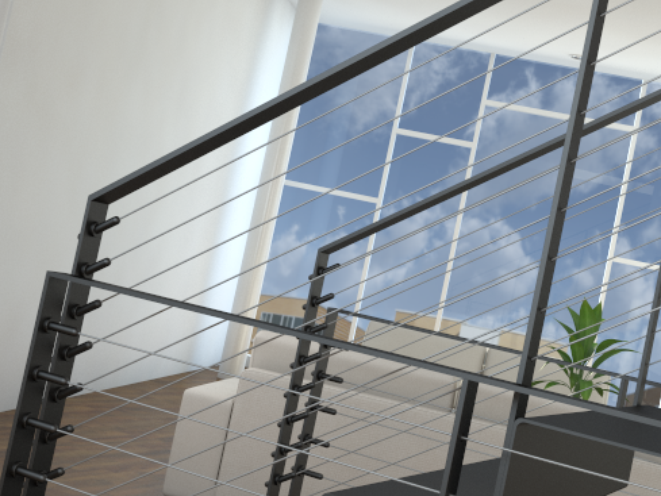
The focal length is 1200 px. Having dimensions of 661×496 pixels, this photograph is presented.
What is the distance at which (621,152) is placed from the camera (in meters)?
7.88

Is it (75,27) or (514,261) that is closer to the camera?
(75,27)

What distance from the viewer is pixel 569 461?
1.90 meters

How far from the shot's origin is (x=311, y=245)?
26.8 feet

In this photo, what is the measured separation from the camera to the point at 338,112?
817 cm

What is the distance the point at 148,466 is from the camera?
4114 millimetres

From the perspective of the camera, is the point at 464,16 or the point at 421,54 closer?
the point at 464,16

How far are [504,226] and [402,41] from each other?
250 inches

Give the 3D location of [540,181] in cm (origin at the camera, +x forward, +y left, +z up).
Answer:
(795, -139, 44)

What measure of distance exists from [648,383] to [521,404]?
3.16ft

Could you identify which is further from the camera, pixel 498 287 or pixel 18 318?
pixel 498 287

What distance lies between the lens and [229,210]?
23.9ft

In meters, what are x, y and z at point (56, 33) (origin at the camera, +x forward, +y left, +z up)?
(4.28, 0.99, 0.78)

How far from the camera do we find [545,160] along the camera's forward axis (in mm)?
7954

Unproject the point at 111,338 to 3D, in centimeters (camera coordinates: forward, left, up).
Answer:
(563, 103, -42)

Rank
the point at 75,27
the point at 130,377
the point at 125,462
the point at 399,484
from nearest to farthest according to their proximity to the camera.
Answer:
the point at 399,484, the point at 125,462, the point at 75,27, the point at 130,377

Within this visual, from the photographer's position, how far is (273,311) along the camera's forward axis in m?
8.17

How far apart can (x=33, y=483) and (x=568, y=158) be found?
0.97 m

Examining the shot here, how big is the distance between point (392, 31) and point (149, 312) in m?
2.89

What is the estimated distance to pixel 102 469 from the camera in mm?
3909

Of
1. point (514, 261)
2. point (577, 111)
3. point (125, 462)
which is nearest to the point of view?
point (577, 111)

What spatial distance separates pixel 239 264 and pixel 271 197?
2.87ft

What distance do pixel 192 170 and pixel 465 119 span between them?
7.86 ft
